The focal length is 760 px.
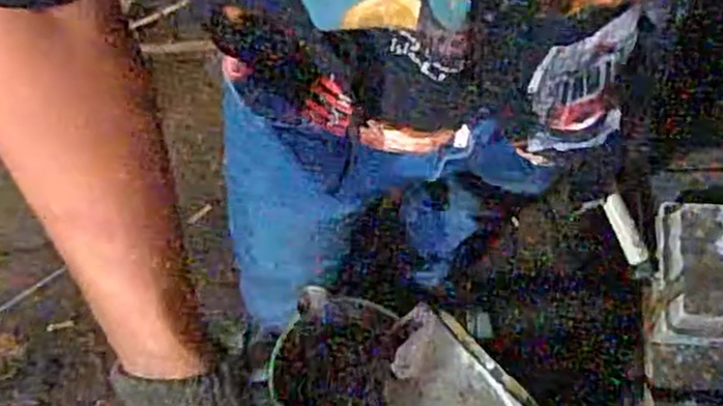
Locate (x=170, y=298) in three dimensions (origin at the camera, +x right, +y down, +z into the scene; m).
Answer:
(-0.102, 0.052, 0.438)

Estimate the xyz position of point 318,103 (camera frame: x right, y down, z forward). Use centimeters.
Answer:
(-2.8, -7.0, 54.6)

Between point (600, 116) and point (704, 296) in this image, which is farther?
point (704, 296)

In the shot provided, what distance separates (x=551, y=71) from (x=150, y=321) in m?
0.270

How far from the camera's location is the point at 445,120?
516 mm

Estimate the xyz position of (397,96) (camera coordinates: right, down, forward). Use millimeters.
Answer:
(25, -70, 502)

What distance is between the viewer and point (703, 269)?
2.028ft

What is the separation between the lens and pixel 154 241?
430 millimetres

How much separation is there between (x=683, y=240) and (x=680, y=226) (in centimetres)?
1.4

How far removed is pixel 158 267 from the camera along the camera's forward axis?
43.2 cm

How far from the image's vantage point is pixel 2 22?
381mm

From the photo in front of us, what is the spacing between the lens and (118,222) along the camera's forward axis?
1.371ft

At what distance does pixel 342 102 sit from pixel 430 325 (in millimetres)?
186

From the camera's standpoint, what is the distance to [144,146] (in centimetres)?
42.6

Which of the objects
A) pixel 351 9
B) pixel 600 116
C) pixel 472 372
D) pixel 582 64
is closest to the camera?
pixel 351 9

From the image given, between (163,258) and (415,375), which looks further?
(415,375)

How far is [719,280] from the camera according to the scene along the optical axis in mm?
615

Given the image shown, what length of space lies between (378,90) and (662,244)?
1.043 ft

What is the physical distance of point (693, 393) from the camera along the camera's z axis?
2.047 ft

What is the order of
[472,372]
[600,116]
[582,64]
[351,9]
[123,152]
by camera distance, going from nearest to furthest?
[351,9] < [123,152] < [582,64] < [600,116] < [472,372]

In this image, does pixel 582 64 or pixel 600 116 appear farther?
pixel 600 116

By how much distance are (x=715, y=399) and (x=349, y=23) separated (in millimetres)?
460
